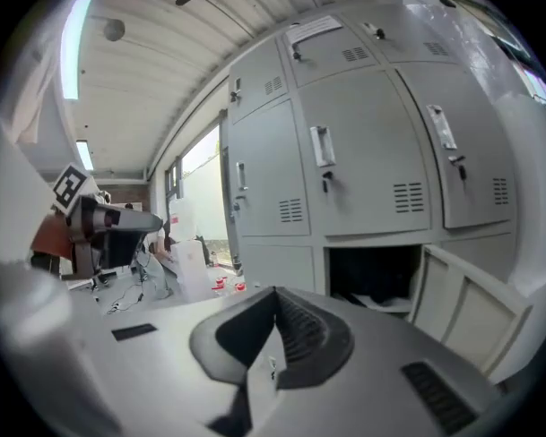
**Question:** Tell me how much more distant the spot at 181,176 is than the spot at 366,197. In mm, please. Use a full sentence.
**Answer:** Depth-wise, the spot at 181,176 exceeds the spot at 366,197 by 2287 mm.

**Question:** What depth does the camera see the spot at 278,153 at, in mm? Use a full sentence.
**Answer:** In this image, the depth of the spot at 278,153 is roughly 378 mm.

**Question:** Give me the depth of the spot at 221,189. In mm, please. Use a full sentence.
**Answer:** The camera depth at the spot at 221,189 is 1757 mm.

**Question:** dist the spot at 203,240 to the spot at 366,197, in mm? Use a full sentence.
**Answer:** Measured point to point, the spot at 203,240 and the spot at 366,197 are 2280 mm apart.

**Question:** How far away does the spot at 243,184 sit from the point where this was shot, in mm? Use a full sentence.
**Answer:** The spot at 243,184 sits 463 mm from the camera.

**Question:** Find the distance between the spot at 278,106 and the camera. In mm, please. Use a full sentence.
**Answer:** The distance between the lens and the spot at 278,106 is 361 mm.

